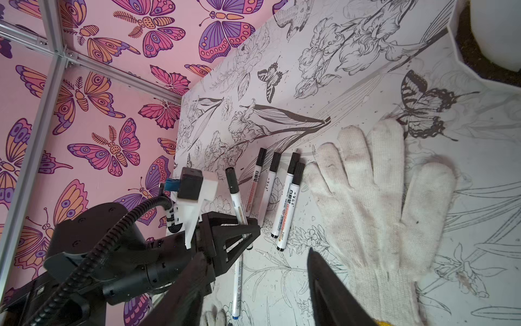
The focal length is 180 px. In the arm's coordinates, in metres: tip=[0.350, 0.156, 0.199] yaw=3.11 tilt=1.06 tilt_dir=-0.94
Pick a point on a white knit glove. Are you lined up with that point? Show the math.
White knit glove: at (384, 239)
Where the gripper would land, going straight down: (372, 240)
Offset right in the image ≈ 0.013 m
Offset up in the image ≈ 0.001 m
Image right, in the arm's axes = (cos(yaw), sin(yaw)) = (cos(3.11), sin(3.11)) = (-1.000, 0.032)
Image up, in the arm's axes = (-sin(yaw), cos(yaw)) = (-0.032, -1.000)
Move = offset right · image right + offset up · image up = 0.013 · (-1.000, 0.032) + 0.001 · (-0.032, -1.000) = (-0.013, -0.001) m
New position = tip + move = (0.350, 0.156) + (-0.013, -0.001) = (0.337, 0.155) m
Length of the move = √((-0.013)² + (-0.001)²) = 0.013 m
Lined up (within 0.02 m)? 0.013 < 0.02, so yes
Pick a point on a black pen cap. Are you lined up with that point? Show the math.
Black pen cap: at (230, 171)
Where the gripper would land, going straight down: (372, 240)
Offset right in the image ≈ -0.134 m
Offset up in the image ≈ 0.081 m
Image right, in the arm's axes = (cos(yaw), sin(yaw)) = (cos(3.11), sin(3.11)) = (-1.000, 0.032)
Image up, in the arm's axes = (-sin(yaw), cos(yaw)) = (-0.032, -1.000)
Move = offset right · image right + offset up · image up = -0.134 · (-1.000, 0.032) + 0.081 · (-0.032, -1.000) = (0.131, -0.085) m
New position = tip + move = (0.350, 0.156) + (0.131, -0.085) = (0.481, 0.071) m
Length of the move = √(0.131² + (-0.085)²) = 0.156 m
Lined up (within 0.02 m)? 0.156 ≥ 0.02, so no
